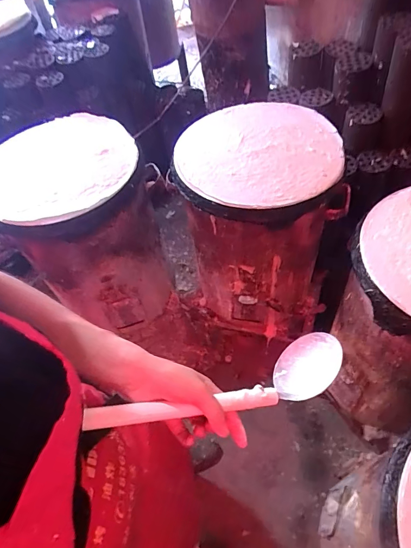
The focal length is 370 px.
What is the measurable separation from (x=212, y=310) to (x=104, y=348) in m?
0.792

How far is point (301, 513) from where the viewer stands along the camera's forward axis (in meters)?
1.061

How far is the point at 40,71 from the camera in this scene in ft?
4.589

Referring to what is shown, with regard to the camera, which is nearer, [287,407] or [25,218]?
[25,218]

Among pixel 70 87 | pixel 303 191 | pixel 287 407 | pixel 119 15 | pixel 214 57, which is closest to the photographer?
pixel 303 191

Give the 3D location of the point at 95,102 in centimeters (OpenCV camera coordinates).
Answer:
(-41.2, -64.0, 147.9)

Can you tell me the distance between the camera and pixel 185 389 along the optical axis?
366mm

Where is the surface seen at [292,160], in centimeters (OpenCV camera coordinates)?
(19.4, -24.7, 82.6)

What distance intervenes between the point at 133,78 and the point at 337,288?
1122 millimetres

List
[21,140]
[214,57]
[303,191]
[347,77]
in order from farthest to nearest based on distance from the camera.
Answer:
[214,57] > [347,77] > [21,140] > [303,191]

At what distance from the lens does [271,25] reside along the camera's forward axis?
1935 mm

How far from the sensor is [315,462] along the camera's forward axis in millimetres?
1143

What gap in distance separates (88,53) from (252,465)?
156.0 centimetres

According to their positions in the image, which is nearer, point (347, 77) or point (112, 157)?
point (112, 157)

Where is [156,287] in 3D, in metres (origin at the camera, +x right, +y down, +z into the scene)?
(-0.148, 0.044, 1.112)

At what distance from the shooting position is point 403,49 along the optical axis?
3.109 ft

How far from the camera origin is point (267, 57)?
2.071 meters

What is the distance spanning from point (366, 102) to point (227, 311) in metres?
0.694

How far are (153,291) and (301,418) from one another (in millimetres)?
640

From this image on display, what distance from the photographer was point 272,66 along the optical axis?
2.104 meters

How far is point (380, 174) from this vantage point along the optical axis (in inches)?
41.97

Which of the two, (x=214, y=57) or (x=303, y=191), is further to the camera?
(x=214, y=57)

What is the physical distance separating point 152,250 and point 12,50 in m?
1.047
